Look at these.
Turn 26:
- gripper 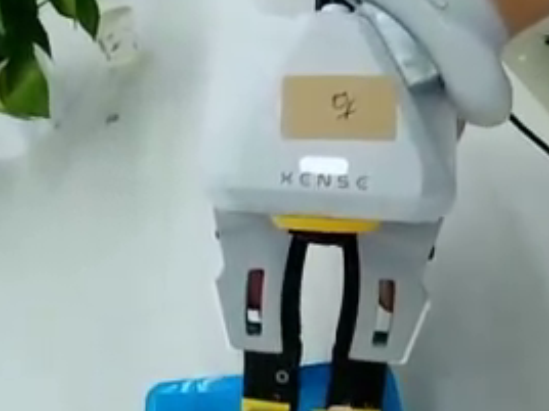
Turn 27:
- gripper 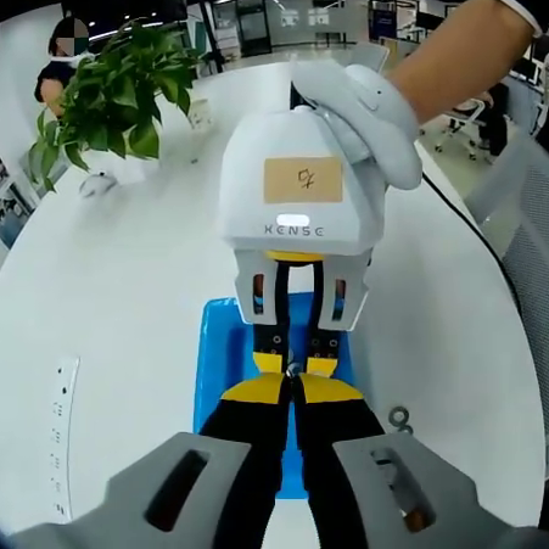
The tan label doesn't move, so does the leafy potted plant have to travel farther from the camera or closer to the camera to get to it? closer
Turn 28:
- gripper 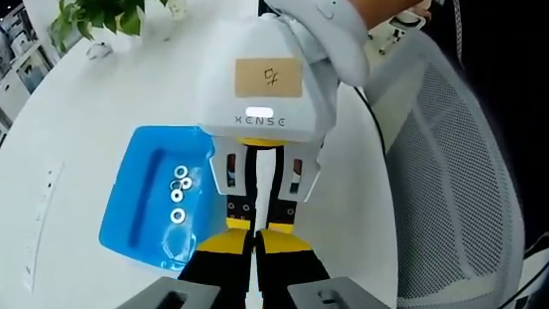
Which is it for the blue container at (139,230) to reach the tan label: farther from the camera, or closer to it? closer
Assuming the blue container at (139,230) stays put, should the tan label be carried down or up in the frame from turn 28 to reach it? down
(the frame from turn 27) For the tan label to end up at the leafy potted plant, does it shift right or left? left
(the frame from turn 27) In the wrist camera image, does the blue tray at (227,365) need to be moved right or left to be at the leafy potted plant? left
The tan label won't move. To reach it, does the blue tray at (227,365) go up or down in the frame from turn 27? up
